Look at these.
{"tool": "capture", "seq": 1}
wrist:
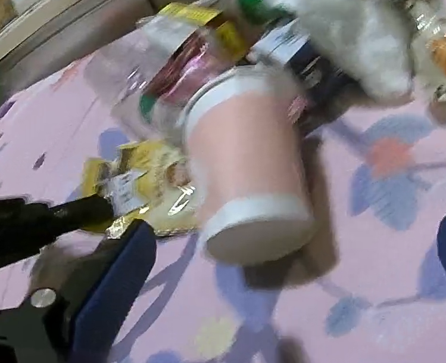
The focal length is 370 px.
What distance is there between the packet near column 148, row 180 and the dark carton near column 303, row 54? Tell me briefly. It's about 13.5 cm.
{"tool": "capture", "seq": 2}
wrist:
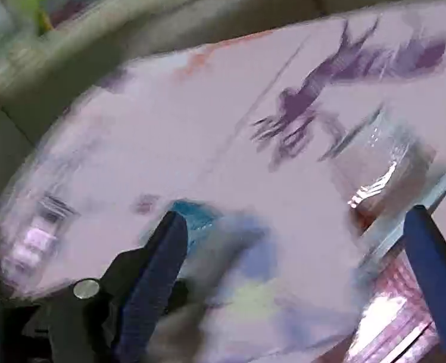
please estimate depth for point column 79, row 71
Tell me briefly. Its depth is about 85.9 cm.
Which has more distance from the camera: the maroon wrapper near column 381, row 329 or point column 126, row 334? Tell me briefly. The maroon wrapper near column 381, row 329, by depth.
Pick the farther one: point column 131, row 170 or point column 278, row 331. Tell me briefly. Point column 131, row 170 is more distant.
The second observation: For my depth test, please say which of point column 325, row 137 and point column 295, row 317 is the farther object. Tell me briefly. Probably point column 325, row 137.
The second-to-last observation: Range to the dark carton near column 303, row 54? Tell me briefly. 20.3 cm or so.
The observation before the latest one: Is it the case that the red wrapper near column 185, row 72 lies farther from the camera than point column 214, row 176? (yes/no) Yes.
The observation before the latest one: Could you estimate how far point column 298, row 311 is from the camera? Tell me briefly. Depth: 16.7 cm.
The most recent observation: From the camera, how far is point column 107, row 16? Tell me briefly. It's 70.7 cm away.
